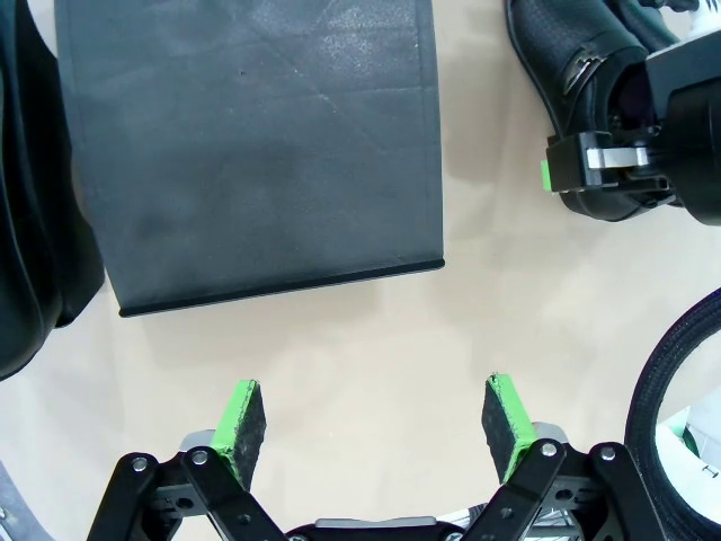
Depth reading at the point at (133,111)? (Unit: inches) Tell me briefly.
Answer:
The depth is 7.2in.
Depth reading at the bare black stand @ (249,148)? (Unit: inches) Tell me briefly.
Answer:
The depth is 8.2in.
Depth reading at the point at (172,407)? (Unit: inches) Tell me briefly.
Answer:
The depth is 12.2in.
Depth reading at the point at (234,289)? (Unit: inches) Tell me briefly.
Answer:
The depth is 9.4in.
